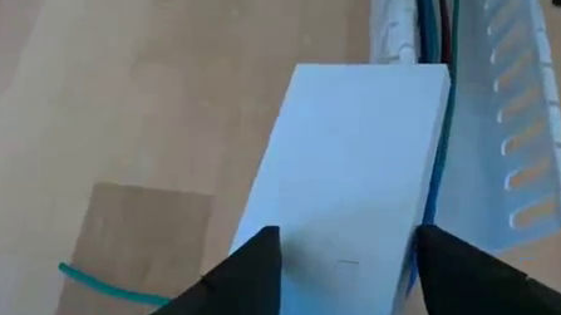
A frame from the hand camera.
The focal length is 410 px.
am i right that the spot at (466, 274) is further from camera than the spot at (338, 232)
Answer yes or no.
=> No.
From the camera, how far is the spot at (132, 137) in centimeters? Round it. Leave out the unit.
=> 16
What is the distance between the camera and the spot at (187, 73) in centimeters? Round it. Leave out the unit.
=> 17
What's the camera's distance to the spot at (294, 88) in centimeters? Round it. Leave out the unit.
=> 13
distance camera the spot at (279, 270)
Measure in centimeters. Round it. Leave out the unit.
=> 10
